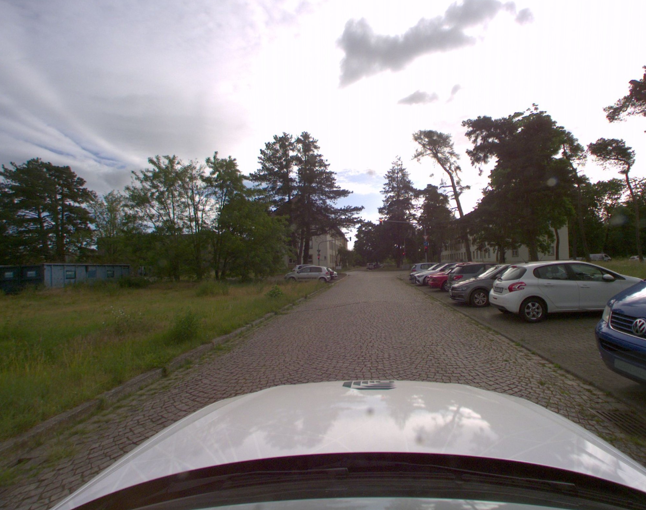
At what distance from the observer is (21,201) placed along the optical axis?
51967mm

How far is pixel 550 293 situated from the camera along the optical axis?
7092 millimetres

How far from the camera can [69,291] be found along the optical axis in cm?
1914

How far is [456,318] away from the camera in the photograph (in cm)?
828

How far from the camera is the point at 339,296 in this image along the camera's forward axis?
50.5ft

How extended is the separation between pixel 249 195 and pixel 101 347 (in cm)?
1907

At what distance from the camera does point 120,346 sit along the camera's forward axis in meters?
6.06

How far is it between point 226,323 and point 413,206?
66.3m

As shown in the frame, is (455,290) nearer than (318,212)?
Yes

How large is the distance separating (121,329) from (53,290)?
49.4 feet

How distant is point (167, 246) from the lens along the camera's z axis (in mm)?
25233

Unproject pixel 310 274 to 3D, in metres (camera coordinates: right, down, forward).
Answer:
(-0.84, 1.55, 25.92)

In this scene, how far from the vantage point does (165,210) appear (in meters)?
24.8

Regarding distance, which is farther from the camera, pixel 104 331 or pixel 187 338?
pixel 104 331

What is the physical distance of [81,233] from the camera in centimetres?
5052

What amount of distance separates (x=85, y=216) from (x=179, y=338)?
5512 centimetres

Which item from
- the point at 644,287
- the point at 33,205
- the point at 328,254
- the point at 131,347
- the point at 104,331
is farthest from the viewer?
the point at 328,254

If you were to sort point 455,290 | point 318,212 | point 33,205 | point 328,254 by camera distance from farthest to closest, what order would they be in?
1. point 328,254
2. point 33,205
3. point 318,212
4. point 455,290

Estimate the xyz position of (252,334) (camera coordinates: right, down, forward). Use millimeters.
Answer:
(-1640, 1898, 7940)

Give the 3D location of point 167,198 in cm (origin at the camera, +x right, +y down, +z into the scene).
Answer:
(-1090, -398, 2454)

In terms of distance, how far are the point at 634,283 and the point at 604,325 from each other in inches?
30.2

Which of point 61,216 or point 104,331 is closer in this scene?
point 104,331

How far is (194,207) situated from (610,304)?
25.6 m
